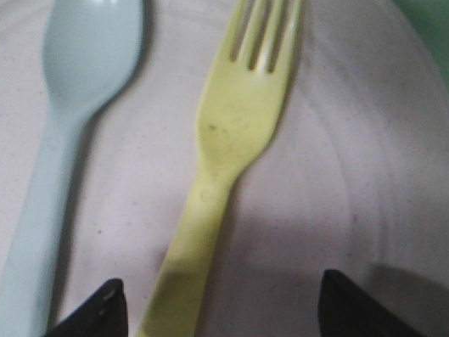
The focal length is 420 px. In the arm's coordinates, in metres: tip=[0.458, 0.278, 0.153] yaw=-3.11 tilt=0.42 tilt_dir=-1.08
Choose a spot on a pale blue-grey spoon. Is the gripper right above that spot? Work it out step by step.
Pale blue-grey spoon: at (93, 34)
Spot straight below the gripper: (242, 290)
Gap right in the picture ≈ -0.043 m
Gap up in the picture ≈ 0.083 m
Picture right, in the arm's axes = (cos(yaw), sin(yaw)) = (cos(-3.11), sin(-3.11)) = (-1.000, -0.032)
Picture up, in the arm's axes = (-sin(yaw), cos(yaw)) = (0.032, -1.000)
Move = gap right × picture right + gap up × picture up = -0.043 × (-1.000, -0.032) + 0.083 × (0.032, -1.000) = (0.046, -0.082) m
New position = tip + move = (0.458, 0.278) + (0.046, -0.082) = (0.504, 0.196) m
Distance to move = √(0.046² + (-0.082)²) = 0.094 m
Lined up (within 0.02 m)? 0.094 ≥ 0.02, so no
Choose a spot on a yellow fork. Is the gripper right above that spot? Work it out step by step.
Yellow fork: at (238, 112)
Spot straight below the gripper: (242, 290)
Gap right in the picture ≈ 0.001 m
Gap up in the picture ≈ 0.057 m
Picture right, in the arm's axes = (cos(yaw), sin(yaw)) = (cos(-3.11), sin(-3.11)) = (-1.000, -0.032)
Picture up, in the arm's axes = (-sin(yaw), cos(yaw)) = (0.032, -1.000)
Move = gap right × picture right + gap up × picture up = 0.001 × (-1.000, -0.032) + 0.057 × (0.032, -1.000) = (0.001, -0.057) m
New position = tip + move = (0.458, 0.278) + (0.001, -0.057) = (0.459, 0.221) m
Distance to move = √(0.001² + (-0.057)²) = 0.057 m
Lined up (within 0.02 m)? 0.057 ≥ 0.02, so no
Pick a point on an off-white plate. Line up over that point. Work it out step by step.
Off-white plate: at (360, 189)
Spot straight below the gripper: (242, 290)
Gap right in the picture ≈ 0.038 m
Gap up in the picture ≈ 0.032 m
Picture right, in the arm's axes = (cos(yaw), sin(yaw)) = (cos(-3.11), sin(-3.11)) = (-1.000, -0.032)
Picture up, in the arm's axes = (-sin(yaw), cos(yaw)) = (0.032, -1.000)
Move = gap right × picture right + gap up × picture up = 0.038 × (-1.000, -0.032) + 0.032 × (0.032, -1.000) = (-0.037, -0.033) m
New position = tip + move = (0.458, 0.278) + (-0.037, -0.033) = (0.421, 0.245) m
Distance to move = √((-0.037)² + (-0.033)²) = 0.050 m
Lined up before the move (within 0.02 m)? 0.050 ≥ 0.02, so no
